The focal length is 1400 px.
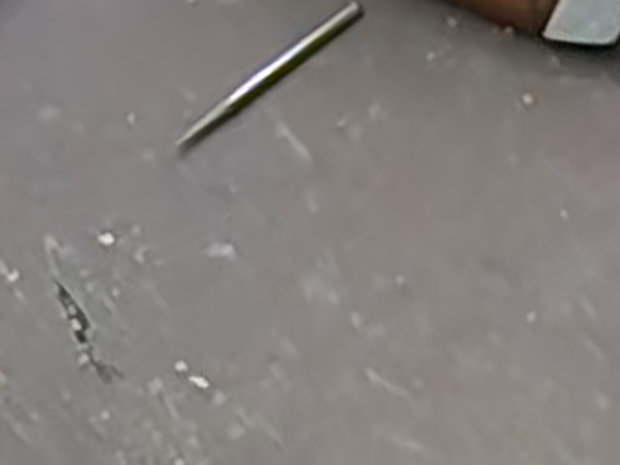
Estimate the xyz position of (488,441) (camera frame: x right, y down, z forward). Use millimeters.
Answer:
(28, 32, 218)

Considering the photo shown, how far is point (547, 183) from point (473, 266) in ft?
0.066

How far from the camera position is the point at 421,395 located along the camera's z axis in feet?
0.729

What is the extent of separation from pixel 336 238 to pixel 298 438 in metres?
0.035

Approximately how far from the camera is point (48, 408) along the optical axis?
0.225 meters

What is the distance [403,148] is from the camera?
24.2cm

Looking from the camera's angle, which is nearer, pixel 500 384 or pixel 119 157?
pixel 500 384

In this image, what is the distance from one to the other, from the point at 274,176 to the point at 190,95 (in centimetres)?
2.3

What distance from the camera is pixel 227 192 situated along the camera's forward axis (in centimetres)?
24.0

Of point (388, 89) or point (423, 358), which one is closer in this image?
point (423, 358)

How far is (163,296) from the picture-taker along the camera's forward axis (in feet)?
0.762

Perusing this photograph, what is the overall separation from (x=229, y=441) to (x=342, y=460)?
0.018 metres

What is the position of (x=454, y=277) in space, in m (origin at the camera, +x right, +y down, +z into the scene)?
(0.024, 0.007, 0.231)

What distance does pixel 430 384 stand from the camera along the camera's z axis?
0.730 feet

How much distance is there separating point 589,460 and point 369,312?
4.2cm

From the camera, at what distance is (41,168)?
0.804ft

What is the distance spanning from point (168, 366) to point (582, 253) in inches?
2.76

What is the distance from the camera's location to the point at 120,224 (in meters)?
0.238

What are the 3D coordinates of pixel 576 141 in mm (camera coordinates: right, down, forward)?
(46, -16, 240)

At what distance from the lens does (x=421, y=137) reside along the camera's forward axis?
24.3 centimetres

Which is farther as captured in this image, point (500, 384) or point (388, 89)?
point (388, 89)
